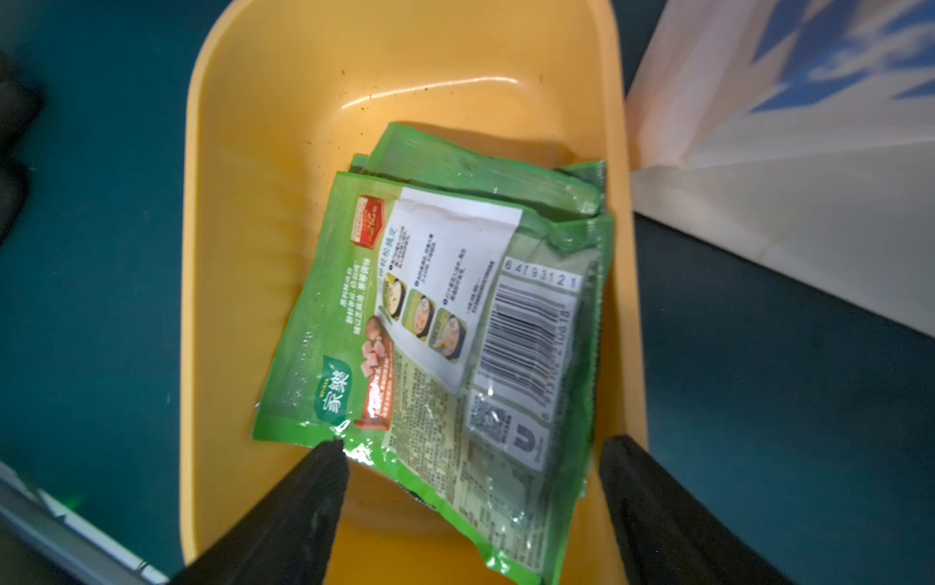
**What side-to-side motion aligns the claw with the yellow tray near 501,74, in mm? Leave out the unit. Use signs: + is left.**
-17

**What translation, sideways and vertical only, points the jaws at the packet near 436,358, in mm? Leave out the unit. Use signs: + is left and up.**
13, 3

**Still short of the yellow tray after the jaws advance 200 mm straight ahead?**
no

**I need the approach-axis distance from the fingertips to the packet near 436,358. Give it in mm. Leave out the unit.**
41

**Vertically, in the gripper's view, how far is the yellow tray from the jaws' center line, in mm? Leave out the unit. Count up as positive.**
101

